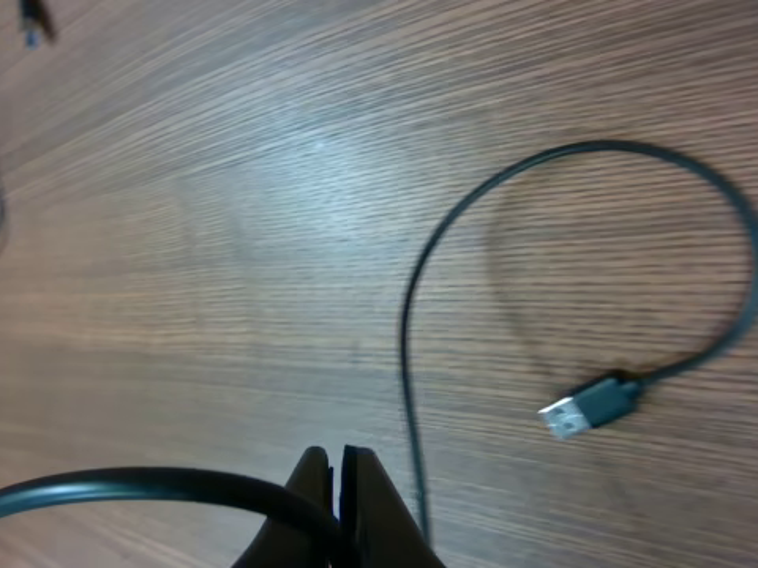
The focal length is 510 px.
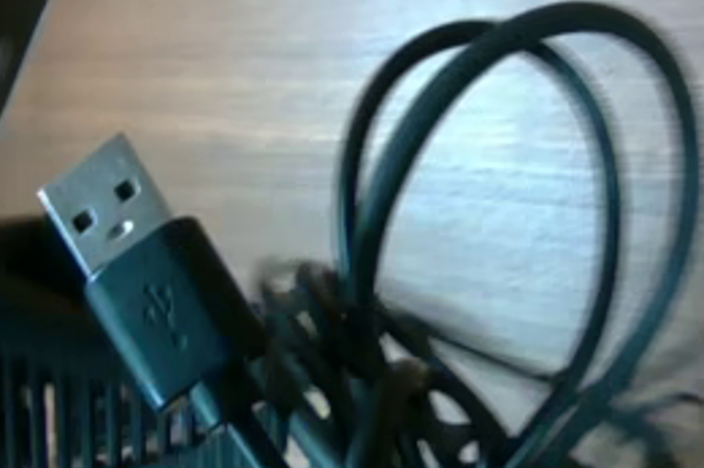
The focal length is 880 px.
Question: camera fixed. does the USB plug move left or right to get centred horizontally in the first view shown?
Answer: left

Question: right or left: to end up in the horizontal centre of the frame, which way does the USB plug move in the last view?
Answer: right

